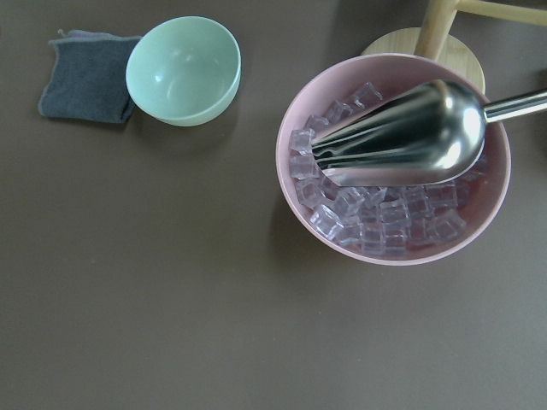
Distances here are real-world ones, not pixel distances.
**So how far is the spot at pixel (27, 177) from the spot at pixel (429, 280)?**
490 mm.

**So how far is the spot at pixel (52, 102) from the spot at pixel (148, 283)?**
273 mm.

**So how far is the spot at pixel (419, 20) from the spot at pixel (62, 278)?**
525 mm.

